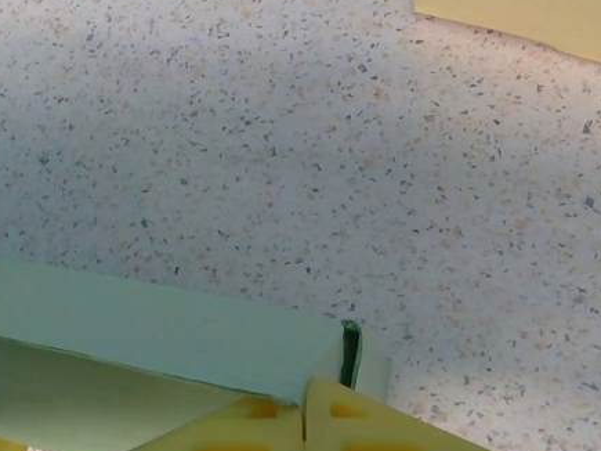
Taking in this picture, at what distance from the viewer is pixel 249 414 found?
79mm

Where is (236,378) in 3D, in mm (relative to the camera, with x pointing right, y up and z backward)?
(-10, -24, -85)

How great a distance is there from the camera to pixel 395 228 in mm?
224

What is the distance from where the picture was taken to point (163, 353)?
3.56 inches

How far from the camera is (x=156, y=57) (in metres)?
0.28

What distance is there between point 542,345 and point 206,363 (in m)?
0.15

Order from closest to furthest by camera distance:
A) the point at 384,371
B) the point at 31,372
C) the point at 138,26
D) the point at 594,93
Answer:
the point at 31,372
the point at 384,371
the point at 594,93
the point at 138,26

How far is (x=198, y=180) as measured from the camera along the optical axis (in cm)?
25.1

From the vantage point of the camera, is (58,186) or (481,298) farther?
(58,186)

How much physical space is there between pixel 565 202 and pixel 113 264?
195 millimetres

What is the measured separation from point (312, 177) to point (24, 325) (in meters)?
0.16

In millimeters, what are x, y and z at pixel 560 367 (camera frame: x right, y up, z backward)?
(94, -51, -196)

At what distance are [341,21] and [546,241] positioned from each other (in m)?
0.14

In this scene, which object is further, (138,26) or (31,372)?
(138,26)

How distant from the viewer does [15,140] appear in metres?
0.28

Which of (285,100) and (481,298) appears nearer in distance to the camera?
(481,298)

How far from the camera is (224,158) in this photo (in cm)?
25.2

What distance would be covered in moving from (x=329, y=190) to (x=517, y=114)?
8.5 centimetres

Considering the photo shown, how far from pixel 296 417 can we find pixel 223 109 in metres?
0.20

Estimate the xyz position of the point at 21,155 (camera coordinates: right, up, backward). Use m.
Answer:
(-0.146, 0.037, -0.280)

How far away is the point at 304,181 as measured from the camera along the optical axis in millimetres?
239

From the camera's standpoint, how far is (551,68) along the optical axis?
22.7 cm

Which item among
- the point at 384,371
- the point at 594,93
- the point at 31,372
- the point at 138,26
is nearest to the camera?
the point at 31,372
